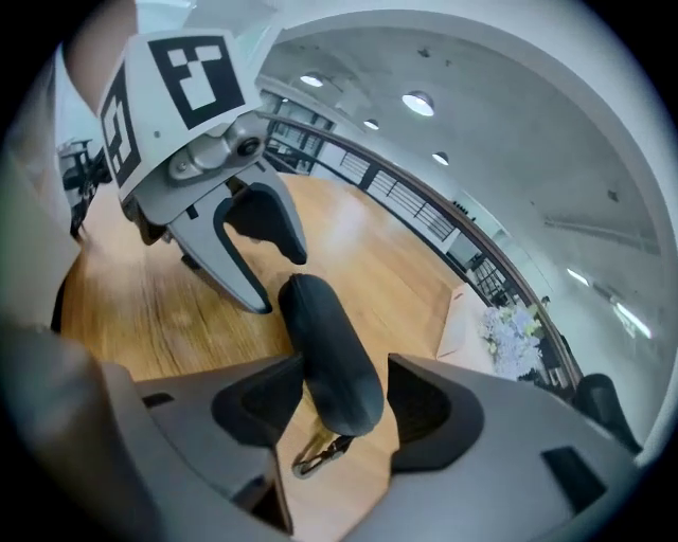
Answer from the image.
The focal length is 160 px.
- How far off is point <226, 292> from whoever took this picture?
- ~0.095 meters
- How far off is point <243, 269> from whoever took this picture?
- ~0.101 meters
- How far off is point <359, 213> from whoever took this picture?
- ~0.542 meters
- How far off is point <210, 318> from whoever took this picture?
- ~0.134 meters
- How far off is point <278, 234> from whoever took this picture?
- ~0.156 meters
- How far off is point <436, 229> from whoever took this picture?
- ~5.174 meters
